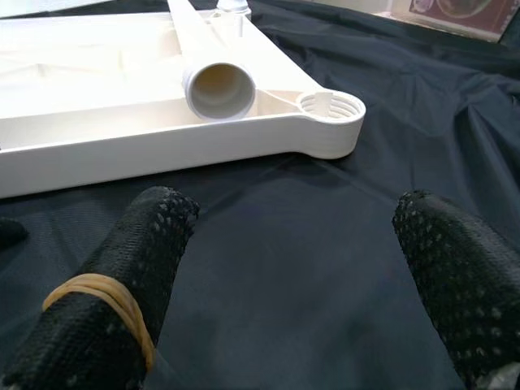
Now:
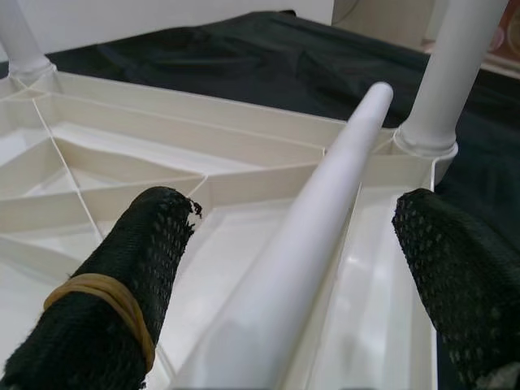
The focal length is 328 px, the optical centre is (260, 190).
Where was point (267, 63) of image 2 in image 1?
hidden
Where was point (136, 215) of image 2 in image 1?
on the gripper
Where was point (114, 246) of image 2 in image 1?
on the gripper
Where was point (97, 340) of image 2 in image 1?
on the gripper
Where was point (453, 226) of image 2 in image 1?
on the gripper
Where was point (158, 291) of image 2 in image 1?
on the gripper
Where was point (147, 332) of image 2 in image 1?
on the gripper
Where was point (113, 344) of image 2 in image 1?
on the gripper
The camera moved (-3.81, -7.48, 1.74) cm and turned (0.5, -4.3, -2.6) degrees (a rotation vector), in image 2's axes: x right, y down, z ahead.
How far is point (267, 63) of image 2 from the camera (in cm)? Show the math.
Match in image 1: hidden, so can't triangulate
Depth by eye ≈ 48.5 cm
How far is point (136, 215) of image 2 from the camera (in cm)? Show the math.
Match in image 1: it moves with the camera, so can't triangulate
Depth by eye ≈ 7.7 cm
